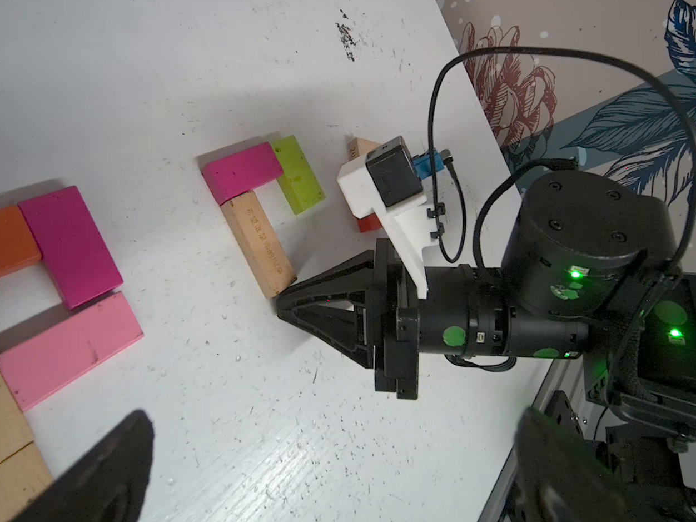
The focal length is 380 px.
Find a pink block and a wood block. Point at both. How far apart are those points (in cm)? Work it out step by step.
Pink block: at (76, 255), depth ≈ 20.7 cm
Wood block: at (247, 218), depth ≈ 28.1 cm
Offset across the image ≈ 8.0 cm
Depth offset = 28.1 − 20.7 = 7.4 cm
Straight-line distance = √(offset across the image² + depth offset²) = √(8.0² + 7.4²) = 10.9 cm
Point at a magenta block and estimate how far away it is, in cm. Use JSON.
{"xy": [239, 172], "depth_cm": 28.8}
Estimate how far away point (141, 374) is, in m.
0.223
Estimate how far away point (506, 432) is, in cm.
42.9
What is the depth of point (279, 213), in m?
0.319
